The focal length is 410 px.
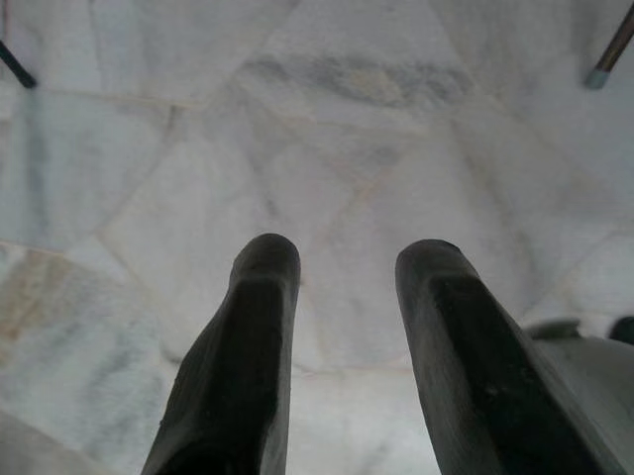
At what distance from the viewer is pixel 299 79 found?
63.9cm

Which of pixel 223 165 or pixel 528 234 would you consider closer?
pixel 528 234

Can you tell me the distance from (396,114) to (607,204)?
1.061 feet

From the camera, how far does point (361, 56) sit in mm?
624

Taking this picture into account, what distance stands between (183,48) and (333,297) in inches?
18.95

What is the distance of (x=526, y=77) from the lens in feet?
1.911

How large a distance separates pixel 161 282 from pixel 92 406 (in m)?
0.245

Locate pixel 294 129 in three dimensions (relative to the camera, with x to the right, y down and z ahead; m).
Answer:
(-0.038, -0.169, 0.637)

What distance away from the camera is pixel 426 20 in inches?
24.01

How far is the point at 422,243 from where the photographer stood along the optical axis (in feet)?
0.348

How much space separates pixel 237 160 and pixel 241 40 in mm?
199

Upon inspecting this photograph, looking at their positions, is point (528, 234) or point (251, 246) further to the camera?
point (528, 234)

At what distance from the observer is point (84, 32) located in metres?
0.727

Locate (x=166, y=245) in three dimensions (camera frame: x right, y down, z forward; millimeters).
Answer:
(-251, 17, 668)

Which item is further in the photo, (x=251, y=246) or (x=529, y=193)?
(x=529, y=193)

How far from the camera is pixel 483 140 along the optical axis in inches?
23.20

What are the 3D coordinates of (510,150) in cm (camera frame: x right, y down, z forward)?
(27.9, -12.3, 58.2)

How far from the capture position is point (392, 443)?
1.958 ft

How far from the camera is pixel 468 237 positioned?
589 mm

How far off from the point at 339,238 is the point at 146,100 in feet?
1.335

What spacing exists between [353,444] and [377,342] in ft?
0.525
